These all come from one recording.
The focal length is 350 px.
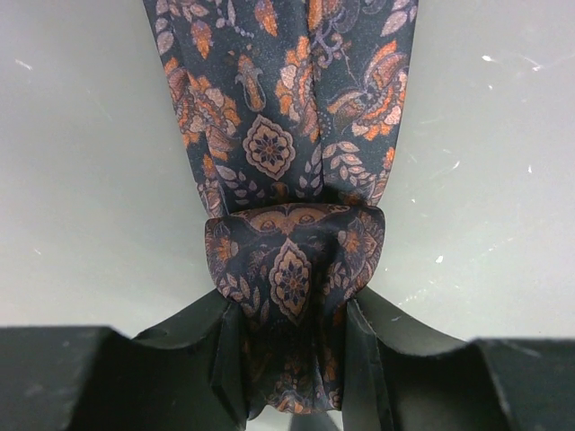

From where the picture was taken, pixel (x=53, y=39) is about 9.2 centimetres away.
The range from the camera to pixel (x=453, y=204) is 12.7 centimetres.
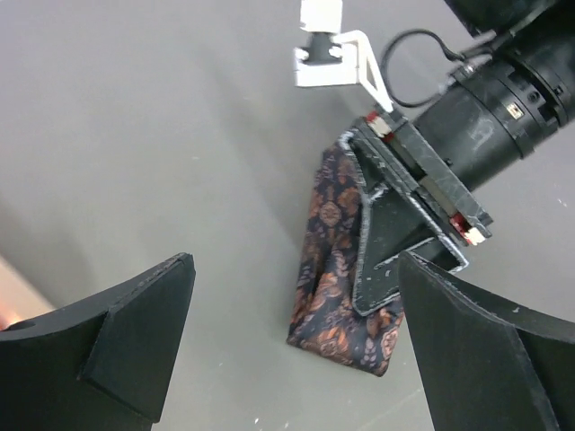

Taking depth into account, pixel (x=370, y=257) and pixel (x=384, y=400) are 11.2 centimetres apart.
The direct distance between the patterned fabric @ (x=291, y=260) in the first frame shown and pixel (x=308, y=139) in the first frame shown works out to 3.5 centimetres.
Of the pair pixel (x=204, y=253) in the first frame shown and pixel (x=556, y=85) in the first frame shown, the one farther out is pixel (x=204, y=253) in the first frame shown.
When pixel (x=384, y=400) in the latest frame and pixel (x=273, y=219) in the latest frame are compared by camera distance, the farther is pixel (x=273, y=219) in the latest frame.
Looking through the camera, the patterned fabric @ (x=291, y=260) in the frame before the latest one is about 10.0 centimetres away.
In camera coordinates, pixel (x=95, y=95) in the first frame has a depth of 10.2 centimetres.
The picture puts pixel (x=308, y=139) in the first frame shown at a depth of 10.1 centimetres.
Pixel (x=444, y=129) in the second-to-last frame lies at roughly 10.8 centimetres from the camera.
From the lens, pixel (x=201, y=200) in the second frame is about 29.3 centimetres away.
